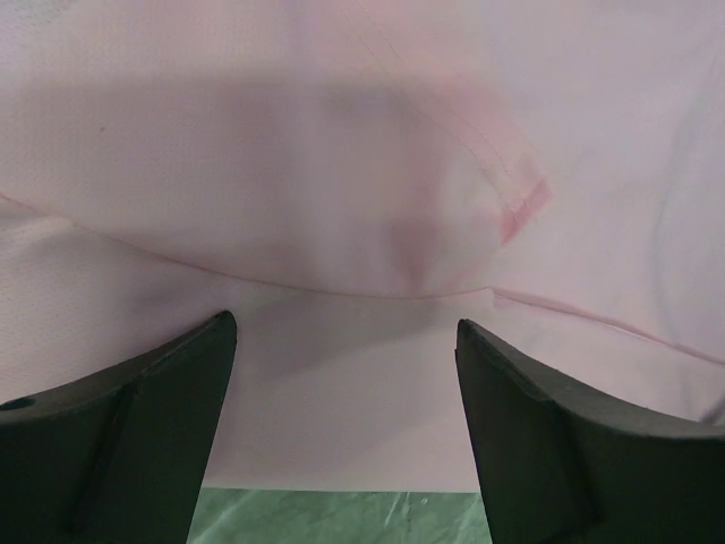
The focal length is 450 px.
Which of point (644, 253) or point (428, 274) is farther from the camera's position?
point (644, 253)

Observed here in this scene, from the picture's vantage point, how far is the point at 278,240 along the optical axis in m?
0.152

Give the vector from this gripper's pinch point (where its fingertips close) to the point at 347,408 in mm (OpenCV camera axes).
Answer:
(0, 38, 36)

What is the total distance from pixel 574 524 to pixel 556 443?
12 millimetres

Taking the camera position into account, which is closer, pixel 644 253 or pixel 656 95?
pixel 656 95

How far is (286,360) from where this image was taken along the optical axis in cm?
16.8

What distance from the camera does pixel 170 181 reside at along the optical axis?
0.440 ft

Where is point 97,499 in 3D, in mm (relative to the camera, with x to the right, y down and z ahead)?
(-45, 38, 75)

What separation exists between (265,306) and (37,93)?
89 millimetres

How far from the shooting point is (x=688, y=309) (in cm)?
28.0

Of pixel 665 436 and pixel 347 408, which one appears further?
pixel 347 408

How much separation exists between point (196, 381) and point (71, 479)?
4.9cm

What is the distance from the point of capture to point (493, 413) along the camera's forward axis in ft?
0.351

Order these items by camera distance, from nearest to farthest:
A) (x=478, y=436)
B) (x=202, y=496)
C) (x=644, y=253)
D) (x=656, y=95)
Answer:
1. (x=478, y=436)
2. (x=202, y=496)
3. (x=656, y=95)
4. (x=644, y=253)

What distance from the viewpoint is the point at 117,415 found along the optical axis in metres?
0.080

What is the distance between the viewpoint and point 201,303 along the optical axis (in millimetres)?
148

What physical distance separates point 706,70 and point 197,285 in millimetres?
270

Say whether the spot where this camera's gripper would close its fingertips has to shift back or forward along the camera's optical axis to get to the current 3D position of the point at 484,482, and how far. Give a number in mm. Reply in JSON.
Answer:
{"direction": "back", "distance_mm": 34}

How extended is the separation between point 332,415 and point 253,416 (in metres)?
0.033

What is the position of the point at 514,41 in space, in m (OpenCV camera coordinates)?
(0.061, -0.092, 0.174)

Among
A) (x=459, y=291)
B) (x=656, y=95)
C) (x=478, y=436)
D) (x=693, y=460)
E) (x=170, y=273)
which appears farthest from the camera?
(x=656, y=95)

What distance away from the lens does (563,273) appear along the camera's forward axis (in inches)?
8.66

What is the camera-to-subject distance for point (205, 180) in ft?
0.453

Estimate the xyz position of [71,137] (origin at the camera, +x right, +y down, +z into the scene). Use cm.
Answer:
(-8.0, -3.8, 12.1)

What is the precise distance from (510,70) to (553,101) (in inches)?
1.08

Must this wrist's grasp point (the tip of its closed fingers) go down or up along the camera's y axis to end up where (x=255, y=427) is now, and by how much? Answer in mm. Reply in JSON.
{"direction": "down", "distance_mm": 41}

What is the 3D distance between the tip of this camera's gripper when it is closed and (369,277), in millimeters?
29
